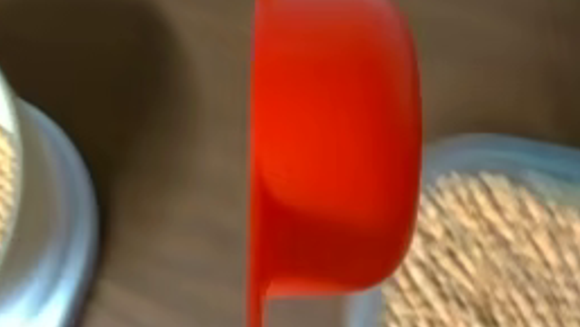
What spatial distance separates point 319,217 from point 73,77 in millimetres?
327

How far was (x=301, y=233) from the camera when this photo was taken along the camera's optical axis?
100mm

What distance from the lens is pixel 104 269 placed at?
0.371 m

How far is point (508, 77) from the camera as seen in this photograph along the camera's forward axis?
366 mm

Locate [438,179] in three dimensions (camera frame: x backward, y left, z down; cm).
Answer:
(-29.1, -5.8, 0.6)

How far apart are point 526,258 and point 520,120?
0.273 feet

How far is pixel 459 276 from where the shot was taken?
11.70 inches

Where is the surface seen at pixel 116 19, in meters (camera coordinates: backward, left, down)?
(-0.403, 0.097, -0.080)

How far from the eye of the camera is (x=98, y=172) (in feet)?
1.257

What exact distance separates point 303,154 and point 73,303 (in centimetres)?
28.6

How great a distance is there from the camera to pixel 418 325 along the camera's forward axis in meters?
0.290

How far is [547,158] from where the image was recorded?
0.284 m

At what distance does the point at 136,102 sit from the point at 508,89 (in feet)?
0.625

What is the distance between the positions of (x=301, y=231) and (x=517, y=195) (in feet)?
0.720

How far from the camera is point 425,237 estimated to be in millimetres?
296

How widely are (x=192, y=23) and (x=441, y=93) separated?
0.136 meters

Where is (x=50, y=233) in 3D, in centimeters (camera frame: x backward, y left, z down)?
(-33.6, 11.2, 3.3)

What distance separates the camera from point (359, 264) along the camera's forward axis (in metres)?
0.104
